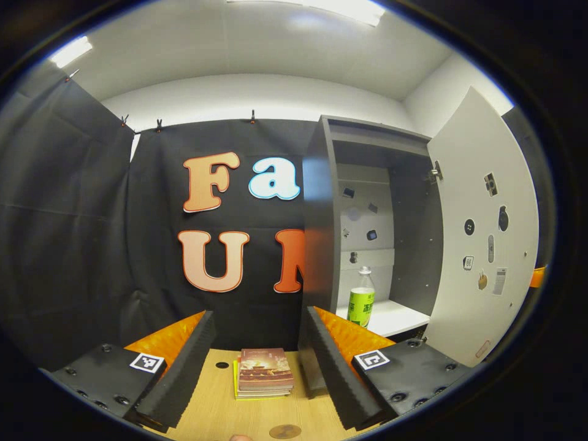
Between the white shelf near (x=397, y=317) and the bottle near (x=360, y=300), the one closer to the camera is the bottle.
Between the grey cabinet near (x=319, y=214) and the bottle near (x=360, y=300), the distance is 27.3 cm.
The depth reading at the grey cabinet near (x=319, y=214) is 52.1 cm.
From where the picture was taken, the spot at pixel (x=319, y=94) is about 151.7 cm away.
